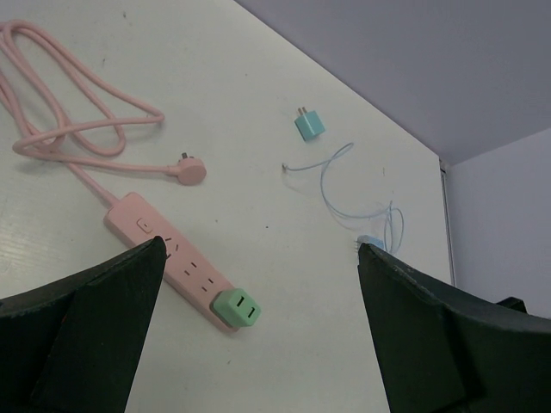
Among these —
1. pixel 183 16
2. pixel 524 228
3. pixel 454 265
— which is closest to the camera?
pixel 183 16

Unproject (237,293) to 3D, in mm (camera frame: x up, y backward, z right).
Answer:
(-92, -365, -40)

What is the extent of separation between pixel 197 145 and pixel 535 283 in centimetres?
74.1

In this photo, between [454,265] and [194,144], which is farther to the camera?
[454,265]

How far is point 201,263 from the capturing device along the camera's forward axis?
0.398 m

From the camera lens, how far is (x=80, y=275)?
0.330 feet

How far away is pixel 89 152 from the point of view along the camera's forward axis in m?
0.385

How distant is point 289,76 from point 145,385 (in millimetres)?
546

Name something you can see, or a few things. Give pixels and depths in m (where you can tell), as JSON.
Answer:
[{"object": "thin pale cable", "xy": [323, 183]}, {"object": "green plug", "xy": [237, 311], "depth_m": 0.359}, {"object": "teal plug", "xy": [309, 126], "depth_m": 0.592}, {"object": "pink power strip", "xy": [173, 262], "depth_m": 0.378}]

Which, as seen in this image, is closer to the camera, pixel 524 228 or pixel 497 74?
pixel 497 74

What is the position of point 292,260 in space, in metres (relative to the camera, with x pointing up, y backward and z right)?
(-0.079, -0.516, 0.028)

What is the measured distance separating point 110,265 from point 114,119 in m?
0.340

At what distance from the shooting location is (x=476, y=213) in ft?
2.818

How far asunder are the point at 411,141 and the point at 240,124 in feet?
1.681

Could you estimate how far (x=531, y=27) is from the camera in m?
0.569

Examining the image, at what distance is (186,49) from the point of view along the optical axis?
1.665 ft

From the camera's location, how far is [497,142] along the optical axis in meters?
0.841

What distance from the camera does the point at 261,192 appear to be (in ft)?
1.696
